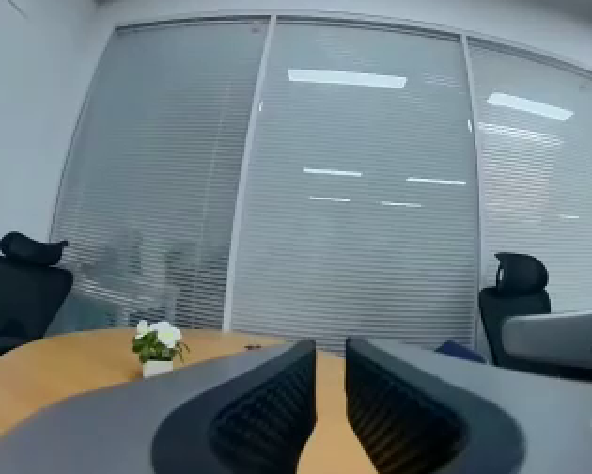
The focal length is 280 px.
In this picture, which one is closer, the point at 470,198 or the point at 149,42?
the point at 470,198

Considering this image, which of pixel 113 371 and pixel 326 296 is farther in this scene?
pixel 326 296

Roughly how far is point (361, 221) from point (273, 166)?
0.47 metres

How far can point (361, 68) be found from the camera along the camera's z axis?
50.15 inches

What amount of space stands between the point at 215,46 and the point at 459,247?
165.5 centimetres

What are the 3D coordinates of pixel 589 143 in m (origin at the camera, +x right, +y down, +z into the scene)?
(1.752, -0.525, 1.121)

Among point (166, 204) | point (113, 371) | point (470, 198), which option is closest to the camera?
point (113, 371)

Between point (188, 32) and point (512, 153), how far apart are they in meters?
1.94

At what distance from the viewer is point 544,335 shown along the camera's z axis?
0.11 m

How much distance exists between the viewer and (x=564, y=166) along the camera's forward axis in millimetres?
1131

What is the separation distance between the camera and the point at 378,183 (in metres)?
1.22

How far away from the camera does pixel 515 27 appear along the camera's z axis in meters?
1.21

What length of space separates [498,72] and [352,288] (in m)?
1.47

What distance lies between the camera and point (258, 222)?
1.25 meters

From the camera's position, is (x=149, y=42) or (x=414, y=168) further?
(x=149, y=42)

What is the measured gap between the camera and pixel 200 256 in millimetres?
1268

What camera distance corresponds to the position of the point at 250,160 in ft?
4.20

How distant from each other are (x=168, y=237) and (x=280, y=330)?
66.0 centimetres

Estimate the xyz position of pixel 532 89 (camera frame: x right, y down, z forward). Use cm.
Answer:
(137.4, -84.8, 118.2)

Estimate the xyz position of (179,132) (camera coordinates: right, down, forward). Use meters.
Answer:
(-0.594, -0.511, 1.333)

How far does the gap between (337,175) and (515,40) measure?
150.0cm

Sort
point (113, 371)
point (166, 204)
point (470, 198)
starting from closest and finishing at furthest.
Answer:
point (113, 371)
point (470, 198)
point (166, 204)

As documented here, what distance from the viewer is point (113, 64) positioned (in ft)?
4.66
